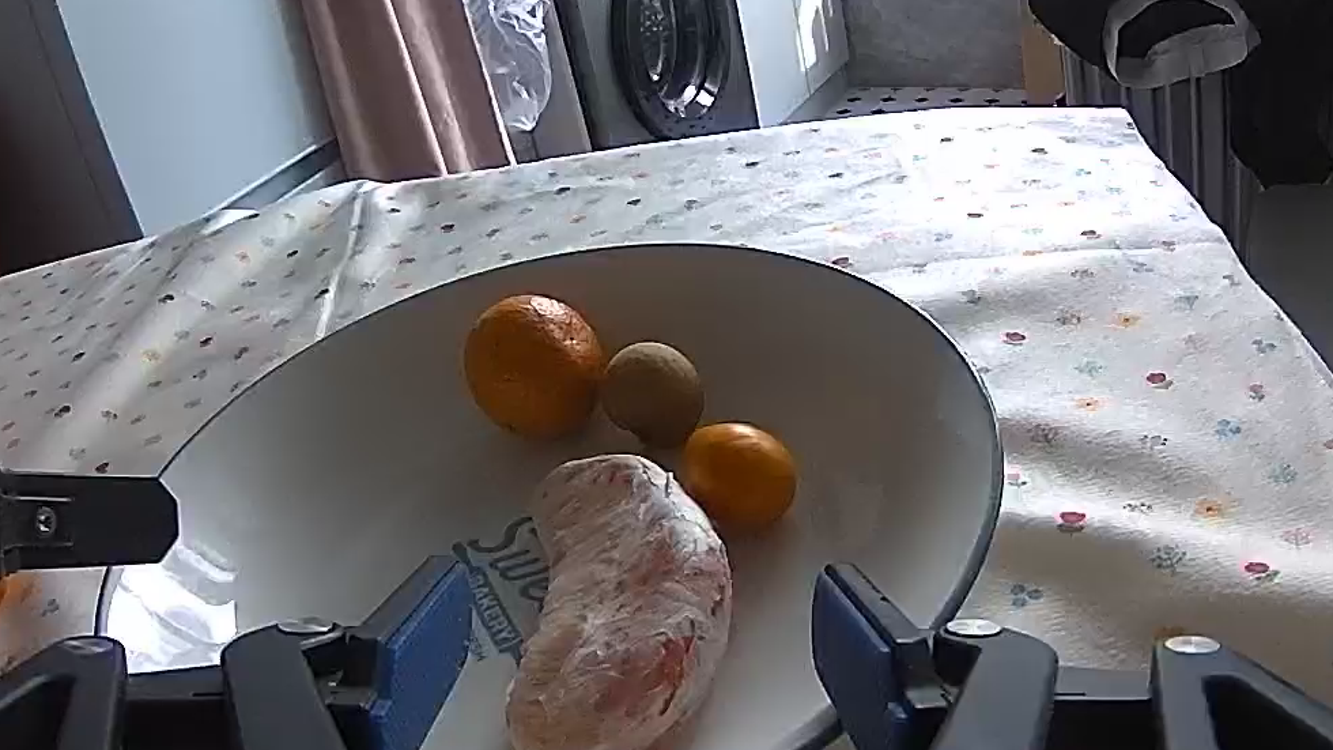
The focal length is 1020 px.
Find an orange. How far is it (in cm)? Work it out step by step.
Location: (537, 362)
Edge pixels: (513, 434), (548, 296)
Span in the image = √((548 − 513)² + (434 − 296)²) = 142 px
Physical span ≈ 3.8 cm
Depth = focal length × physical span / span in the image = 1020 × 3.8 / 142 = 27.3 cm
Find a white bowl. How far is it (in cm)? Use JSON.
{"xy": [936, 394], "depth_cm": 21.8}
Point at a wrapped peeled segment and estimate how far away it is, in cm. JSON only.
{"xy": [630, 618], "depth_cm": 19.1}
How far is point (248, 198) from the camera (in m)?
1.149
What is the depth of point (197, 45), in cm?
106.0
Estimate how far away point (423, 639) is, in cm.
11.0
